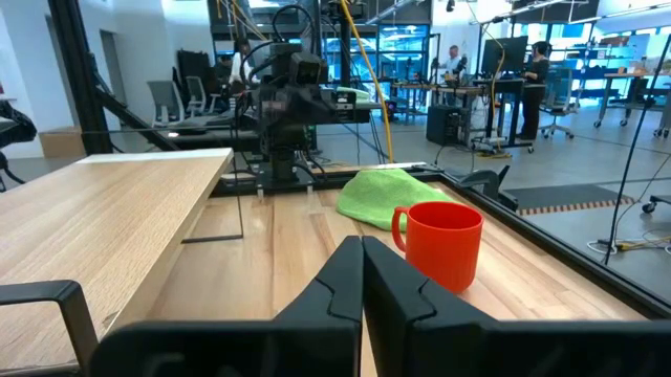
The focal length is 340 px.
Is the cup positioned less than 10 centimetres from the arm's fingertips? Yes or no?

No.

